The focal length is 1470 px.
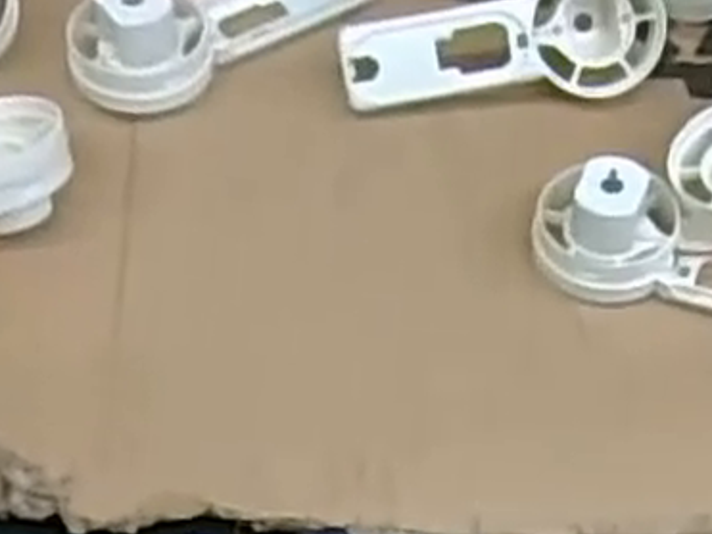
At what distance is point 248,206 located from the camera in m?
0.412

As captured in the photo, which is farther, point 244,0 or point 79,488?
point 244,0

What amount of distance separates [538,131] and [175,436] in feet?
0.455

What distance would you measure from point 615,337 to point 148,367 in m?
0.121

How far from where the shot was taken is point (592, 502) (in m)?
0.355

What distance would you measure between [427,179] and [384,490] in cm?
10.0

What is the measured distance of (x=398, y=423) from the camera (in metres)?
0.368

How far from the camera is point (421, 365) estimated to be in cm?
37.9

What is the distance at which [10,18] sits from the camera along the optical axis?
0.447 meters

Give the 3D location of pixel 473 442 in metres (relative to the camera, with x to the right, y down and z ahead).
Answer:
(0.029, 0.044, 0.364)

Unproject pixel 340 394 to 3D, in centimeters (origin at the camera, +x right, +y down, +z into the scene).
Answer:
(-0.4, 3.2, 37.4)

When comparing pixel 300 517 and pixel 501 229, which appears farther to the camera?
pixel 501 229

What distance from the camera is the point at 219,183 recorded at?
0.417m

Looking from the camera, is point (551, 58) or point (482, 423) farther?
point (551, 58)

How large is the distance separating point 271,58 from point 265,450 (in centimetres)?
13.2

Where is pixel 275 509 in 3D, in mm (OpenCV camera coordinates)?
(-19, 58, 351)

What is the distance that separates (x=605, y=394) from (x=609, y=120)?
9.4cm

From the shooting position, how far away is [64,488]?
0.357 meters

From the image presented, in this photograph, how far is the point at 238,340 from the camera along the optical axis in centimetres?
38.6

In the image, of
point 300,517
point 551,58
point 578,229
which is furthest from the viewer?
point 551,58

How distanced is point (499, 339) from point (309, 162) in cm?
7.8

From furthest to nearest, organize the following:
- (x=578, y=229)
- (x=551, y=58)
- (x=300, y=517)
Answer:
1. (x=551, y=58)
2. (x=578, y=229)
3. (x=300, y=517)

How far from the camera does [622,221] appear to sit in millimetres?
386
